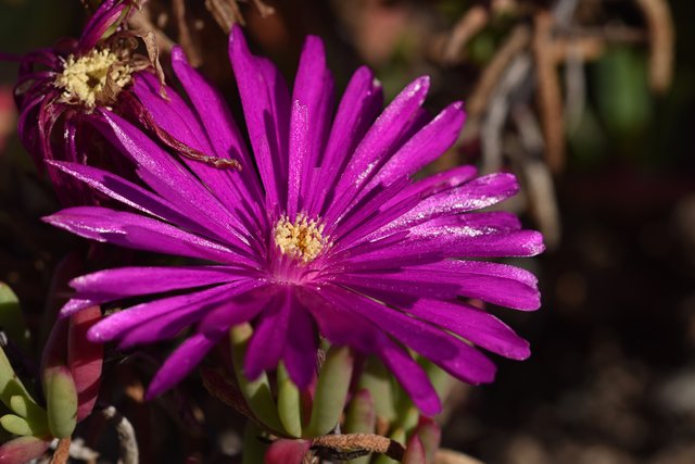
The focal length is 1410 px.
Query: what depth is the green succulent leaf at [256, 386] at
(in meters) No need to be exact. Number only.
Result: 0.13
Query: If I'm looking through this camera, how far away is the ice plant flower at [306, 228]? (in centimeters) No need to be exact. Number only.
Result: 15
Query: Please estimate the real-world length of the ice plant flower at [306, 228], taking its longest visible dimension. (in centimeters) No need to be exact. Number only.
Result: 5
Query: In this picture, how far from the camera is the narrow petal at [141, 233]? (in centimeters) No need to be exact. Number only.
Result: 13
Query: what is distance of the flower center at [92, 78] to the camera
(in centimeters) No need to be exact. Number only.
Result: 14
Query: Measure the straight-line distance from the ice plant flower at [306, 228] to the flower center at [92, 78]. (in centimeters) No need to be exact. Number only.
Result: 3
